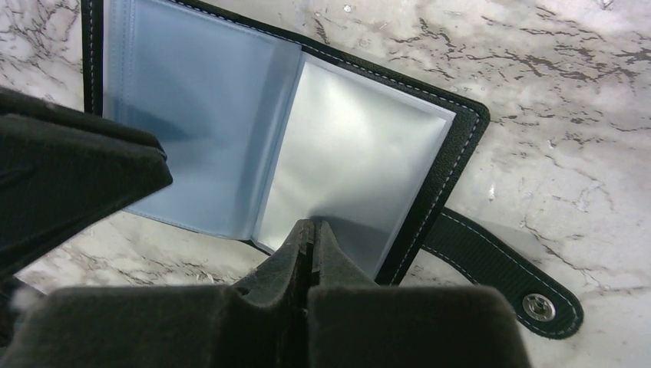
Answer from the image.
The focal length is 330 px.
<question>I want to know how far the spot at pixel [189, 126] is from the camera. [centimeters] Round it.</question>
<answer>About 14 cm.</answer>
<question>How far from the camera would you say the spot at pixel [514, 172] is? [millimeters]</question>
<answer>Depth: 121 mm.</answer>
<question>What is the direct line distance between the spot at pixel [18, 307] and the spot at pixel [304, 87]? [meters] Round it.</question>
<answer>Close to 0.32 m.</answer>
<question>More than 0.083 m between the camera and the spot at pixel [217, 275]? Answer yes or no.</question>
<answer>Yes.</answer>
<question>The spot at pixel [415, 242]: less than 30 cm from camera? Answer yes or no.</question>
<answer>Yes.</answer>
